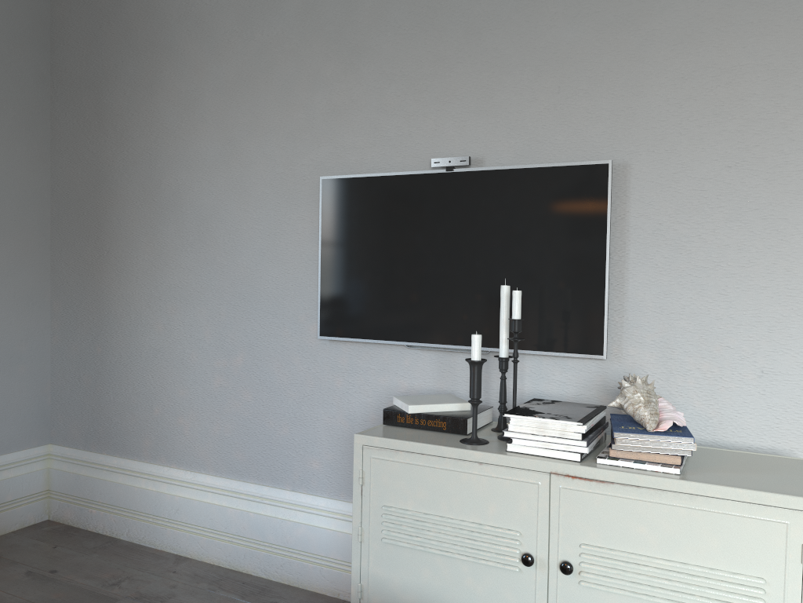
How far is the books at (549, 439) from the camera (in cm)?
190.1
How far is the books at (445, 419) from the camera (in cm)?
215.0
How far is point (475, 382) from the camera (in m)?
1.89
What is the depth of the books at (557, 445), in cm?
188.9
